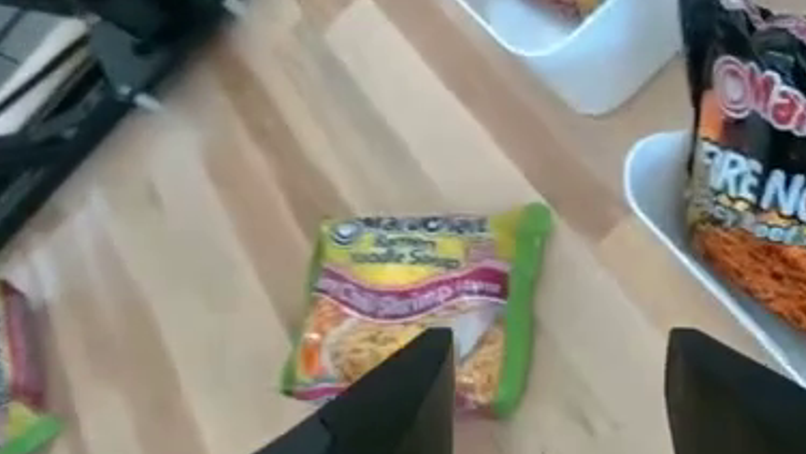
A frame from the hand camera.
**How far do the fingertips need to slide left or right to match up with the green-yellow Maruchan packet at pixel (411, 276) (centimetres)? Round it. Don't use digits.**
Six centimetres to the left.

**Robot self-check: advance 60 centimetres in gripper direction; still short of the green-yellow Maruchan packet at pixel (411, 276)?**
No.

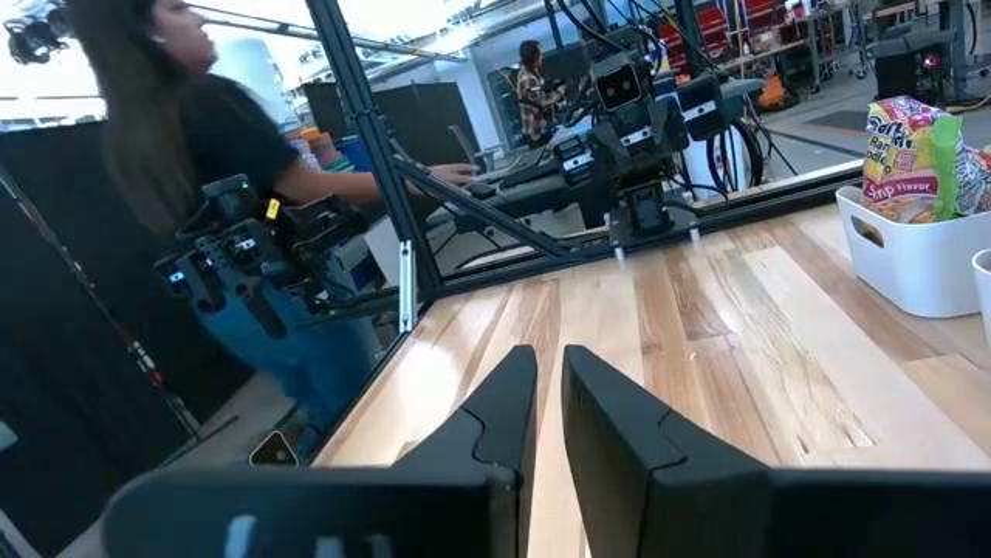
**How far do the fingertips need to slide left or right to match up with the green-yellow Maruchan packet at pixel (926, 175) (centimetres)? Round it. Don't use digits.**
Twenty-nine centimetres to the right.

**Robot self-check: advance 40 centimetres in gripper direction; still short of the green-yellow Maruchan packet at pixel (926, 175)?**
No.

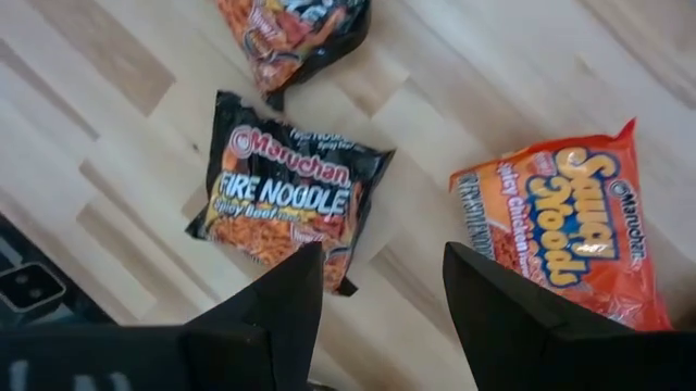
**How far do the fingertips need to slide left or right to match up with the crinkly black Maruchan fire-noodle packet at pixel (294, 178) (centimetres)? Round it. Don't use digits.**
Five centimetres to the left.

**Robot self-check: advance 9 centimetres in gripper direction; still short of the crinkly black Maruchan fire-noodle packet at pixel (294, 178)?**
Yes.

